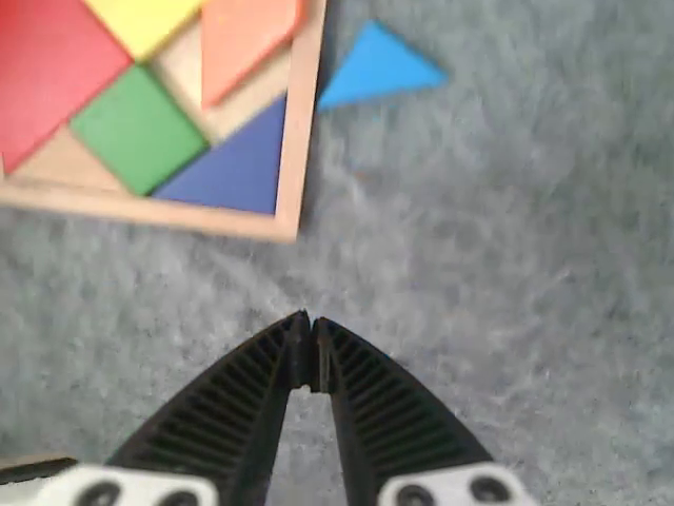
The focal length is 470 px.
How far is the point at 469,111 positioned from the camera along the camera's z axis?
185 mm

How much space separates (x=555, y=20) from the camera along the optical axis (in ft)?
0.572

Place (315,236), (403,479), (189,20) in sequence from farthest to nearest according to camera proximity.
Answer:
(315,236)
(189,20)
(403,479)

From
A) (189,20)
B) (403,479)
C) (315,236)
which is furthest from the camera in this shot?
(315,236)

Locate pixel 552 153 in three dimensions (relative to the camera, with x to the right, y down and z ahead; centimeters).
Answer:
(8.3, -4.0, 19.2)

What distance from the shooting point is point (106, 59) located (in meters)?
0.175

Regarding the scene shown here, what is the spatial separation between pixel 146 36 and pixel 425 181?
117mm

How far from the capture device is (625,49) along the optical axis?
0.178m

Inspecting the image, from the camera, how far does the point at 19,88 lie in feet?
0.583

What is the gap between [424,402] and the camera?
3.83 inches

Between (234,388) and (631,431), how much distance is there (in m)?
0.237

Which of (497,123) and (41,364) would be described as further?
(41,364)

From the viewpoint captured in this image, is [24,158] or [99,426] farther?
[99,426]

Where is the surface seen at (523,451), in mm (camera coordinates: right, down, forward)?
(94, 105, 253)

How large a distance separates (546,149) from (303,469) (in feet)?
0.650

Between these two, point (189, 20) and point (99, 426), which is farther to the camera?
point (99, 426)

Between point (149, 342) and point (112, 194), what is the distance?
0.238 ft

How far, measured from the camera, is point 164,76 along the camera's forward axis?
17.9cm

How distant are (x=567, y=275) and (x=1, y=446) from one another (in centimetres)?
29.7

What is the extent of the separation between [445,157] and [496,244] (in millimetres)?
45

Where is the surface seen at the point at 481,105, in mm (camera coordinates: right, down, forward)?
(52, -57, 185)

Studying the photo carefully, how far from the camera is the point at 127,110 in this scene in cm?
17.8

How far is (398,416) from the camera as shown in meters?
0.093
